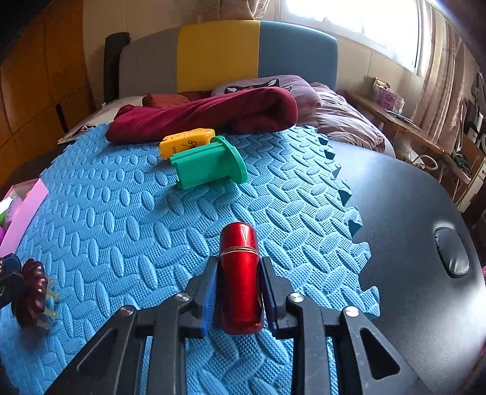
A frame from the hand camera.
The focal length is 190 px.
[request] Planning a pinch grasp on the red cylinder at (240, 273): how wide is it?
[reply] Approximately 2.1 cm.
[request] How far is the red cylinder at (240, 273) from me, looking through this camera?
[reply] Approximately 10.0 cm.
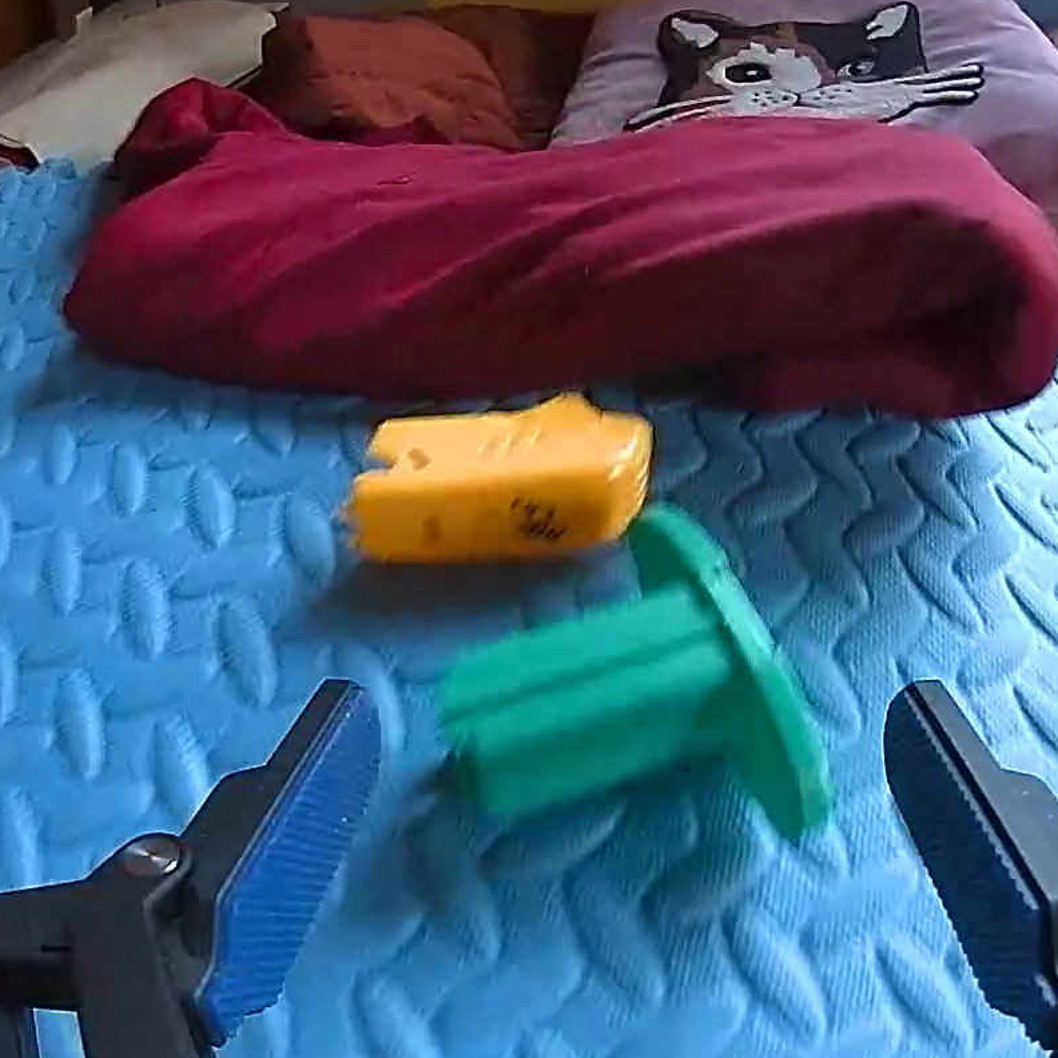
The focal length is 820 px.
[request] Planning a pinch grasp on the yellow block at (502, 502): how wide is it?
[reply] Approximately 3.6 cm.
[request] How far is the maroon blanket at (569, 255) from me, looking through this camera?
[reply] Approximately 21.5 cm.
